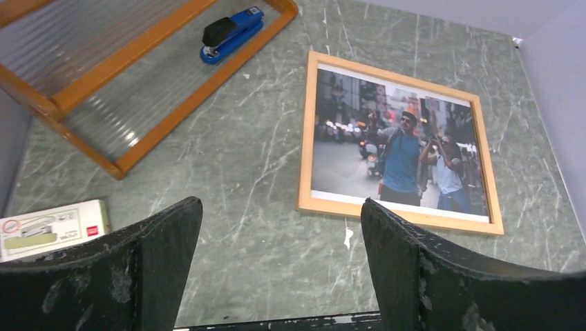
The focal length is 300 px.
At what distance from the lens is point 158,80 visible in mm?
523

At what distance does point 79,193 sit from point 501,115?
91.5cm

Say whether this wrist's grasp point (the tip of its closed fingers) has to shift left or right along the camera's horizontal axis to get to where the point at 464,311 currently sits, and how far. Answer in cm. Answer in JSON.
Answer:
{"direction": "right", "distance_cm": 4.1}

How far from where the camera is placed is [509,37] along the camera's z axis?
871mm

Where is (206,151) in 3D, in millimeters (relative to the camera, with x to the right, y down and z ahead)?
(-147, -27, 509)

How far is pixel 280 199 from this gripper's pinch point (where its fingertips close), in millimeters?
369

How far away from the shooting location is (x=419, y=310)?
0.08 meters

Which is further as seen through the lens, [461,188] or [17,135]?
[461,188]

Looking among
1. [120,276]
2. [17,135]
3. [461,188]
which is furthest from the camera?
[461,188]

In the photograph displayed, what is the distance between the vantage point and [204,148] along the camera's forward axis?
1.670 feet

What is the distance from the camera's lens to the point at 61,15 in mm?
494

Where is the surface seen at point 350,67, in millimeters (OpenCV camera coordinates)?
(128, -219, 653)

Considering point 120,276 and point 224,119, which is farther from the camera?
point 224,119

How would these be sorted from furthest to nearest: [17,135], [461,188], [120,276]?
[461,188]
[17,135]
[120,276]

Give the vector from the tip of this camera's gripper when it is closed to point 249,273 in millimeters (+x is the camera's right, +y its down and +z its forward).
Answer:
(-60, 148, 314)

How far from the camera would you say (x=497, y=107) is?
754mm

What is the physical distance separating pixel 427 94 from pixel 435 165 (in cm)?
17.6

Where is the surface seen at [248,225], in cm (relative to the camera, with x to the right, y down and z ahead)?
(-7.1, 9.5, 48.7)

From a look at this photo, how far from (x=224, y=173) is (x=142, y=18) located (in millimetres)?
329

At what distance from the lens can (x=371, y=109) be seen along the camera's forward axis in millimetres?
634

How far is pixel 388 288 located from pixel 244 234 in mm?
394

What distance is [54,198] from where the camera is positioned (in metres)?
0.43

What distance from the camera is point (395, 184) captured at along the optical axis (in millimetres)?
580

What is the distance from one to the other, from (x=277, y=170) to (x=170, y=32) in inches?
10.59

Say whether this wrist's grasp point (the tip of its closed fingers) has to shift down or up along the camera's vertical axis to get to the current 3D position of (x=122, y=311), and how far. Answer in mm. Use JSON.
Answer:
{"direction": "down", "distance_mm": 22}

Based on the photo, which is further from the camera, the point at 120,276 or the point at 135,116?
the point at 135,116

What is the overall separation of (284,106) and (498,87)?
23.74 inches
